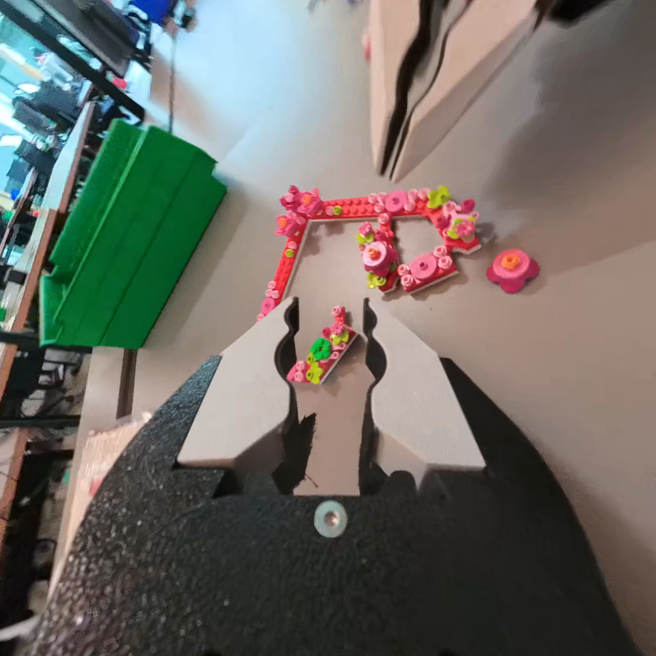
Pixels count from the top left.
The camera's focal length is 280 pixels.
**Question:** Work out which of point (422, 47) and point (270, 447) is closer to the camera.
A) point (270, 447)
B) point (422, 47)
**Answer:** A

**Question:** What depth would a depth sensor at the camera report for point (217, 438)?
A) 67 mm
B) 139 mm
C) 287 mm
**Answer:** A

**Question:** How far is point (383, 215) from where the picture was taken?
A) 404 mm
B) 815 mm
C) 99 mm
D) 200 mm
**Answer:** D

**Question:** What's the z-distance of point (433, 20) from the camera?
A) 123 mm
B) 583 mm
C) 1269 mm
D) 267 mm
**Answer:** A

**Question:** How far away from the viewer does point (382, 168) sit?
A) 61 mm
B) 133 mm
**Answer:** B

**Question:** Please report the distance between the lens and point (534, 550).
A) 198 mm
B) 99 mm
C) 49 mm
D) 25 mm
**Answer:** C

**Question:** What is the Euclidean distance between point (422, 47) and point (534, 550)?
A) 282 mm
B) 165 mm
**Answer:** B

